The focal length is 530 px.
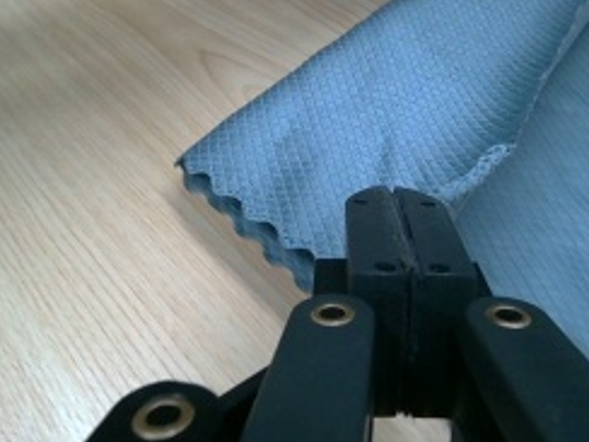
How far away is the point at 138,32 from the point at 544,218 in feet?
0.60

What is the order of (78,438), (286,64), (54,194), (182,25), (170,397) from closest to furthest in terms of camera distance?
(170,397) < (78,438) < (54,194) < (286,64) < (182,25)

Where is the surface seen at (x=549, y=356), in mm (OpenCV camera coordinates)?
(31, 16, 61)

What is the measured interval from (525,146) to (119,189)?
133mm

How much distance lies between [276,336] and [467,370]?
73 mm

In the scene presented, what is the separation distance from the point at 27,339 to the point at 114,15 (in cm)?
15.4

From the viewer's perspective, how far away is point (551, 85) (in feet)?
0.58

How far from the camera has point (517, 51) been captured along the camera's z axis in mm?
150

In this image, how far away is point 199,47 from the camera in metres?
0.22

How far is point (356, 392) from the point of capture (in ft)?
0.19

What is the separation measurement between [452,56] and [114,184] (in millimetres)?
115

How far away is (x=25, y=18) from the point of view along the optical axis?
250 millimetres

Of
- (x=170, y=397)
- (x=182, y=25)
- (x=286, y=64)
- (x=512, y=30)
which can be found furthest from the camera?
(x=182, y=25)

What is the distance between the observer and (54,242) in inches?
6.63

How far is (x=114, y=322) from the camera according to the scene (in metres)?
0.15

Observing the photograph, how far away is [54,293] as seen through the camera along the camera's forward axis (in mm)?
157

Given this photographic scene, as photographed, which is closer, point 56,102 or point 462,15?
point 462,15

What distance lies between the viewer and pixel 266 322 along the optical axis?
14.1cm

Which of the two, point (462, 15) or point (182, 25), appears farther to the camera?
point (182, 25)

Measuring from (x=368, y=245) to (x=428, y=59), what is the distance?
8.7cm

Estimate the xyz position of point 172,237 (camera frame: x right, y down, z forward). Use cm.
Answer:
(-3.6, 0.5, 16.3)

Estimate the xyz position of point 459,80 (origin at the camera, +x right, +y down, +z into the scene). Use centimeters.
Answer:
(4.7, -3.9, 14.3)
